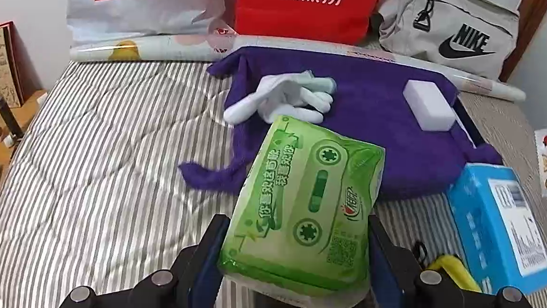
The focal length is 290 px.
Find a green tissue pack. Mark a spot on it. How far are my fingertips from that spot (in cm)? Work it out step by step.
Where the fingertips would meet: at (294, 222), depth ≈ 13.1 cm
Green tissue pack: at (296, 242), depth ≈ 9.8 cm
Forward = object depth - fingertip depth = 9.8 - 13.1 = -3.3 cm
Right of the fingertips ≈ 0.1 cm
Down from the fingertips ≈ -0.1 cm
Distance = sqrt(forward^2 + right^2 + down^2) = sqrt((-3.3)^2 + 0.1^2 + (-0.1)^2) = 3.3 cm
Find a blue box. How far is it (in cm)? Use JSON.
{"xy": [501, 236], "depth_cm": 22.1}
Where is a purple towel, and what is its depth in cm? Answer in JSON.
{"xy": [370, 107], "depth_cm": 38.8}
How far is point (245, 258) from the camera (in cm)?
9.3
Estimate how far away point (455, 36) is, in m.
0.442
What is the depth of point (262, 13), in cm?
42.7
